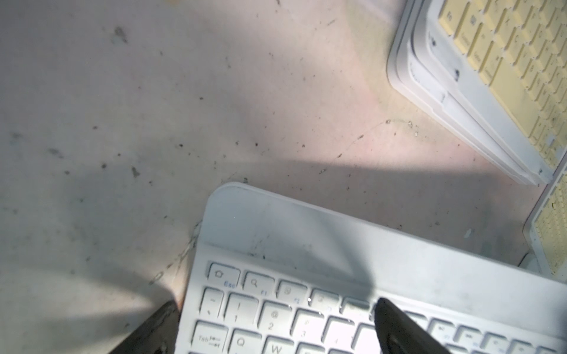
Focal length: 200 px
**How much higher or lower than the tool line is the white keyboard at x=304, y=310, as seen by the wrist camera? In centimetres, please. Use signs: + is down.**
+0.8

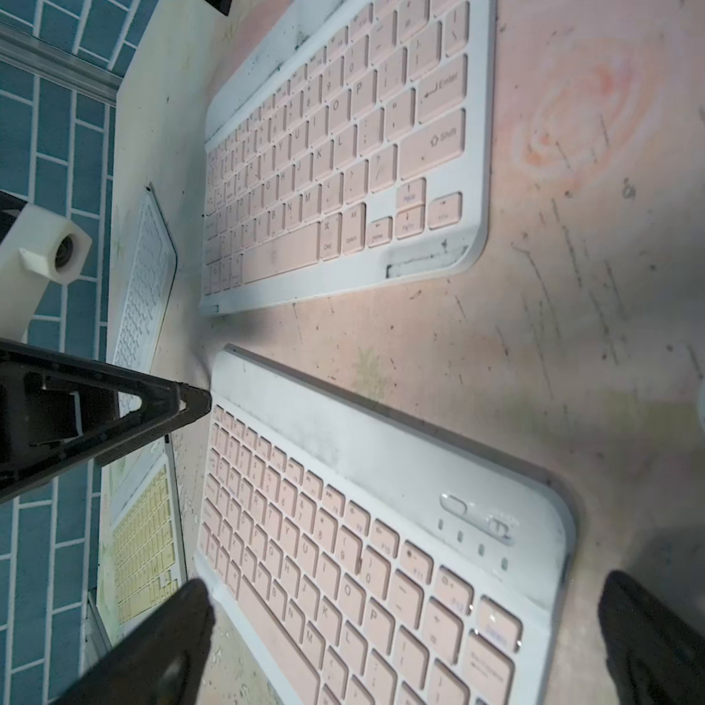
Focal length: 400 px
**How much higher or lower than the tool line is the white keyboard at x=349, y=157, as seen by the wrist camera? In centimetres, please. Positive means down.**
-8.6

